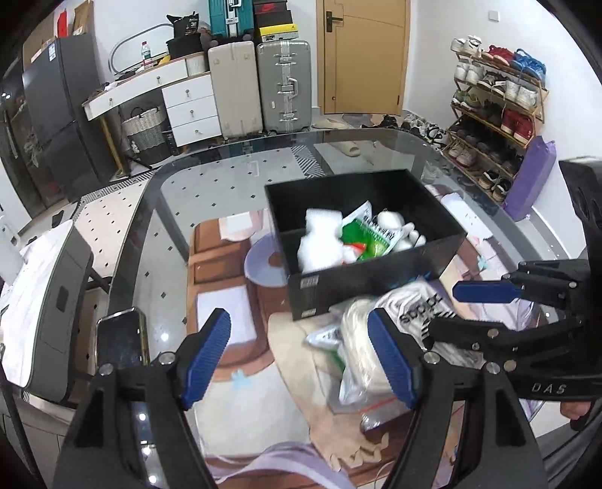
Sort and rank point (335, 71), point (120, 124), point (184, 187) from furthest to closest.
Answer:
point (335, 71)
point (120, 124)
point (184, 187)

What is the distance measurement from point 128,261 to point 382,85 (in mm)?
2420

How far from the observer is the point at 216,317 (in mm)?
102

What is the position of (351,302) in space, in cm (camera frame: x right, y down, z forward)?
(4.4, 4.5, 19.0)

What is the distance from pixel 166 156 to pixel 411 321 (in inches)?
73.68

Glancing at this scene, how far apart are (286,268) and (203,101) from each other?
5.110ft

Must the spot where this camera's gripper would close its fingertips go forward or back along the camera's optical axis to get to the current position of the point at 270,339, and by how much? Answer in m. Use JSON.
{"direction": "forward", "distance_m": 0.067}

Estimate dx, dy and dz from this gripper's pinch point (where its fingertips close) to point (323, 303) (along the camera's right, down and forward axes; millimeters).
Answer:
(20, 11, 62)

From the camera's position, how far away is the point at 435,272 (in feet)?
0.715

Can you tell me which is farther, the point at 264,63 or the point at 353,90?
the point at 353,90

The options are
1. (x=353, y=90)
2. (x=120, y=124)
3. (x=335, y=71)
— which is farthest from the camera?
(x=353, y=90)

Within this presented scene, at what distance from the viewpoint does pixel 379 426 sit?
140 mm

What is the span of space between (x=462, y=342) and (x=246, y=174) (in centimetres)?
46.6

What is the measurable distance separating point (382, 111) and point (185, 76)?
1.863 m

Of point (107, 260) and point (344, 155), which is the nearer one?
point (344, 155)

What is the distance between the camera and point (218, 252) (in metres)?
0.265

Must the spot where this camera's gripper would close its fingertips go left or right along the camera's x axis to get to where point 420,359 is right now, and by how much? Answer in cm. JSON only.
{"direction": "right", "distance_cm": 4.6}

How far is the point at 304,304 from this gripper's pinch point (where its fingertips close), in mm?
56

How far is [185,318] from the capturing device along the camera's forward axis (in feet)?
0.748

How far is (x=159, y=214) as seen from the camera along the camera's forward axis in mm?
371

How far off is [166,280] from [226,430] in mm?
202

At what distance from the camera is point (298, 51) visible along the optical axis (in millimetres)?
1051

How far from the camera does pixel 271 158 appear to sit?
1.649ft

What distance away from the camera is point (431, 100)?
1.540 metres

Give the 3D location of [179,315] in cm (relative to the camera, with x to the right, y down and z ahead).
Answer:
(-13.6, 7.4, 22.8)

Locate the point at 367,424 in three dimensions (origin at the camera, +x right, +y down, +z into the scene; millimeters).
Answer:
(54, 141, 142)

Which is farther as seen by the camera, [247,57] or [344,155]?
[247,57]
